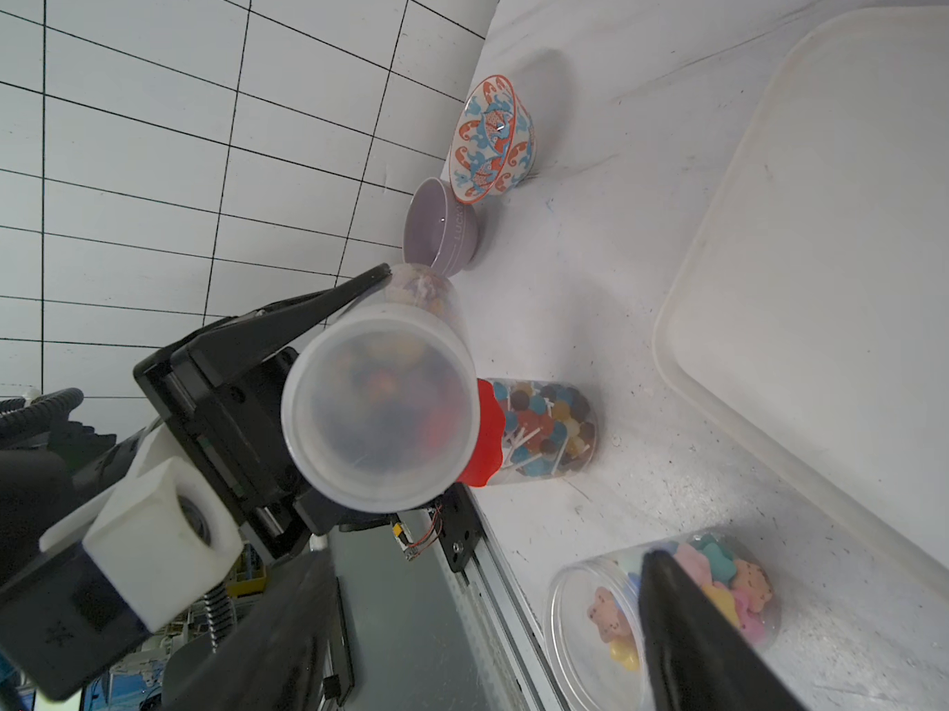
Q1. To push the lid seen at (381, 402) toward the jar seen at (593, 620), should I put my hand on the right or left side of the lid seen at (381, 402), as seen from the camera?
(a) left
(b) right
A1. a

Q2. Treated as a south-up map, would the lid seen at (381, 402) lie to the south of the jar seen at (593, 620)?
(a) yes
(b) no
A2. a

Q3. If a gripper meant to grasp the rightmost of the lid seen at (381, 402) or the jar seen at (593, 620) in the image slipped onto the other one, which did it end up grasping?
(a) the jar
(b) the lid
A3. b

